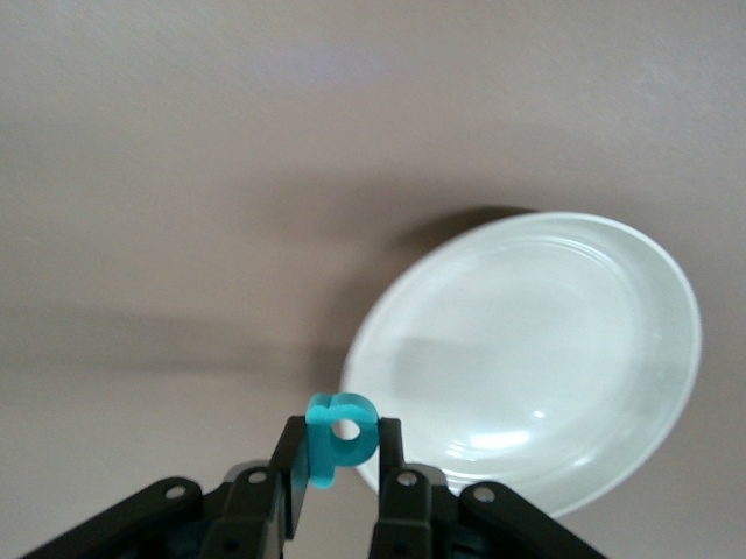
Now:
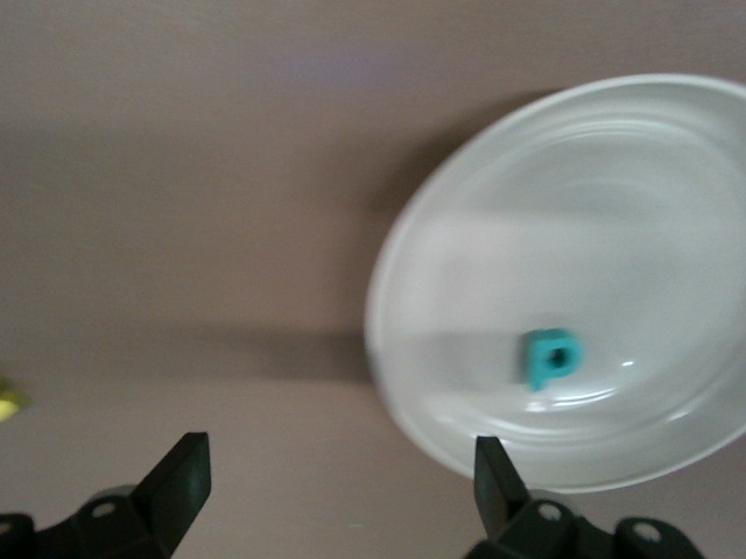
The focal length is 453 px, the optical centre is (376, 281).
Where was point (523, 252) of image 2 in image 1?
[468, 326]
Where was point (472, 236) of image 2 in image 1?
[429, 311]
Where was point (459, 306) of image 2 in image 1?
[413, 367]
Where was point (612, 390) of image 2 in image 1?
[528, 440]
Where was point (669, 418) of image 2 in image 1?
[570, 464]
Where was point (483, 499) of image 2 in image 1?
on the gripper
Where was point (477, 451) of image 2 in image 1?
on the gripper
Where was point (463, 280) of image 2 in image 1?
[418, 346]
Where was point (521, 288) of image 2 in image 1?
[464, 354]
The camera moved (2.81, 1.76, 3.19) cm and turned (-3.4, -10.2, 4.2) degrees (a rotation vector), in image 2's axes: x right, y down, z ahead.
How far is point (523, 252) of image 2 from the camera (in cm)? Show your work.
In image 1: (468, 326)
Lens distortion: small
Corrected for the turn = (468, 326) rotated by (3.4, 10.2, -4.2) degrees = (558, 290)
Parallax in y = 290 - 252 = 38 px
Pixels from centre = 290 - 281 = 9 px
Depth = (focal length · move down - pixels from centre · move ahead) / parallax = (453 · 1.76 - 9 · 3.19) / 38 = (797.28 - 28.71) / 38 = 768.57 / 38 = 20.2 cm
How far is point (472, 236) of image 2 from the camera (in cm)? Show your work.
In image 1: (429, 311)
Lens distortion: small
Corrected for the turn = (429, 311) rotated by (3.4, 10.2, -4.2) degrees = (514, 278)
Parallax in x = 514 - 472 = 42 px
Pixels from centre = 514 - 376 = 138 px
Depth = (focal length · move right - pixels from centre · move ahead) / parallax = (453 · 2.81 - 138 · 3.19) / 42 = (1272.93 - 440.22) / 42 = 832.71 / 42 = 19.8 cm
